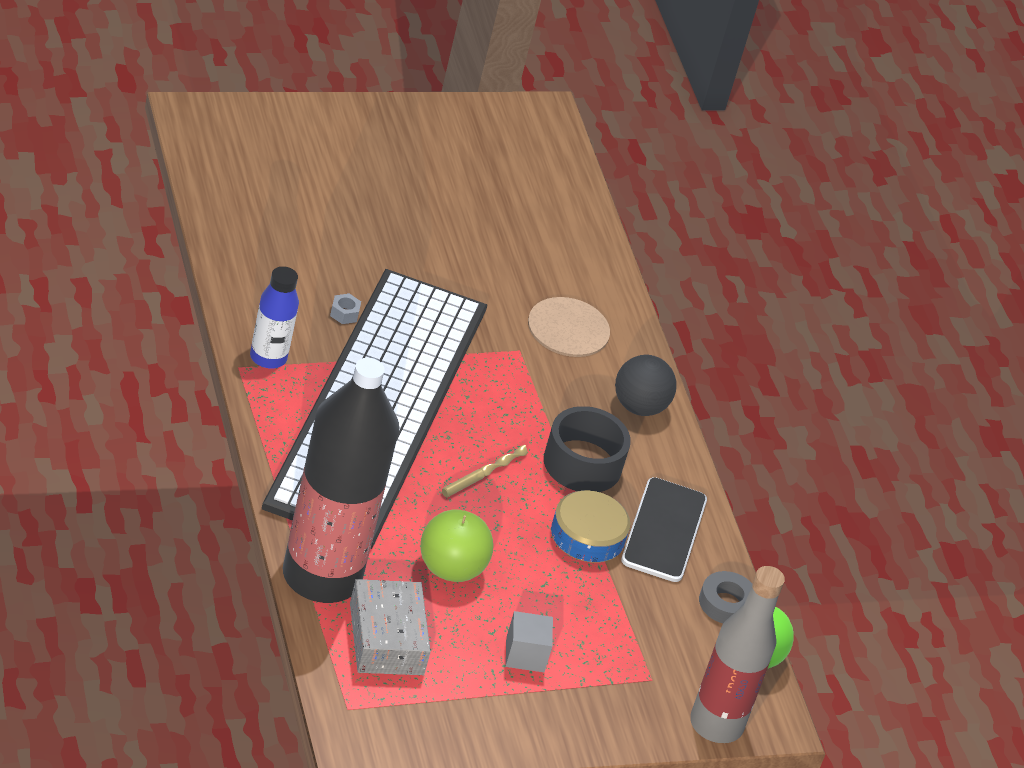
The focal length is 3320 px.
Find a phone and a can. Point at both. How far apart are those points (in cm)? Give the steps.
Phone: pixel (664, 529), depth ~ 373.9 cm
Can: pixel (590, 526), depth ~ 368.0 cm
Offset across the image ~ 8.5 cm
Depth offset = 373.9 - 368.0 = 5.9 cm
Straight-line distance = sqrt(offset across the image**2 + depth offset**2) = sqrt(8.5**2 + 5.9**2) = 10.3 cm
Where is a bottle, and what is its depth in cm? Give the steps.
Position in the image: (738, 662)
Edge pixels: (715, 644), (768, 663)
Span in the image = sqrt((768 - 715)**2 + (663 - 644)**2) = 56 px
Physical span ~ 5.9 cm
Depth = focal length * physical span / span in the image = 3320 * 5.9 / 56 = 349.8 cm
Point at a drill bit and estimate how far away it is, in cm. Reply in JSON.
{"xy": [482, 472], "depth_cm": 374.3}
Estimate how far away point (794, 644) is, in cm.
475.5
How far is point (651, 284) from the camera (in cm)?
526.2
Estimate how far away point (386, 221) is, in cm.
404.0
